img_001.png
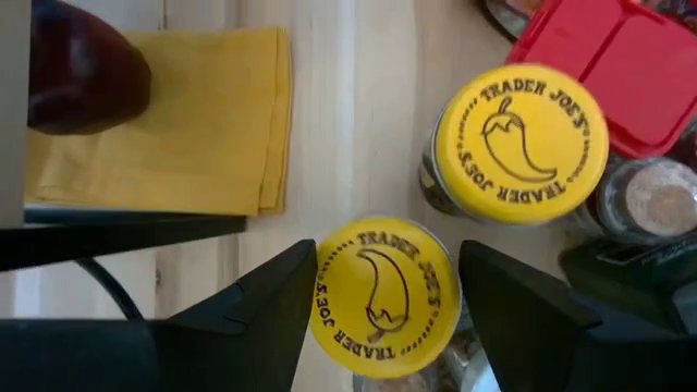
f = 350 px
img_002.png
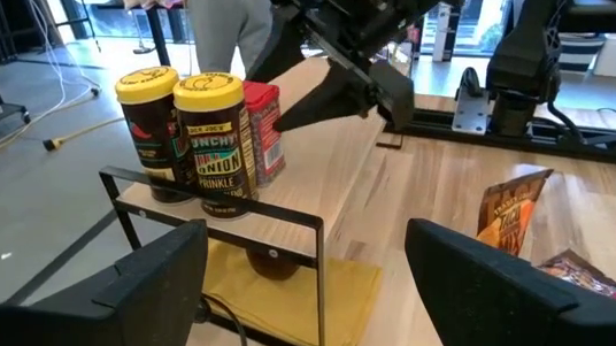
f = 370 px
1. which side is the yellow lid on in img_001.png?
Right
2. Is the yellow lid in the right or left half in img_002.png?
Left
